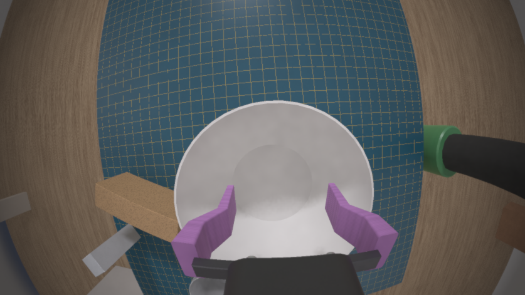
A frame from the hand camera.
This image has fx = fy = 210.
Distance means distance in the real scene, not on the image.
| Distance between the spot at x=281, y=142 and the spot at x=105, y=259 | 0.285 meters |
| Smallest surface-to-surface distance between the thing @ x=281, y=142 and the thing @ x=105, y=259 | 0.139 meters |
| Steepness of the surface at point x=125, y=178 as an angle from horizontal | 90 deg |
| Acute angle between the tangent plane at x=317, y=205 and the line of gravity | 33 deg |
